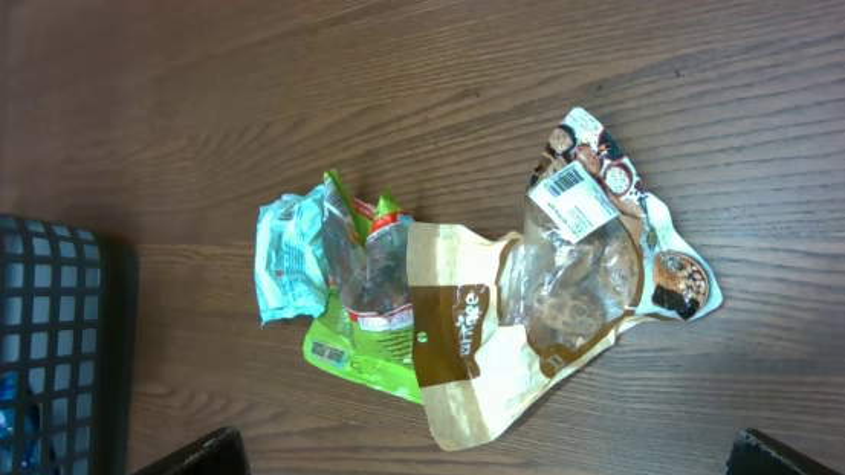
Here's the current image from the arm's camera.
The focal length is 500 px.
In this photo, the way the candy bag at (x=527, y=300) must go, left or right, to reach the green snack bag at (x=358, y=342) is left.
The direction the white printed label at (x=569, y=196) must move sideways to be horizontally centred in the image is left.
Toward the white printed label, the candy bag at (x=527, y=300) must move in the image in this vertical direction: up.
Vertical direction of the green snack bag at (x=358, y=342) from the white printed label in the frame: down
